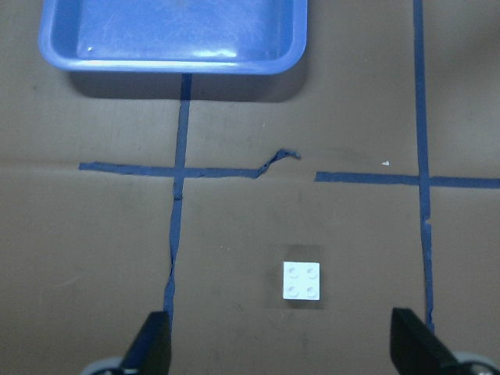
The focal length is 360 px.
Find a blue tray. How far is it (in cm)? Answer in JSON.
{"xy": [238, 37], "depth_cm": 38.2}
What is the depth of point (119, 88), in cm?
37.6
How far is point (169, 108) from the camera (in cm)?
37.0
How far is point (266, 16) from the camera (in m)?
0.385
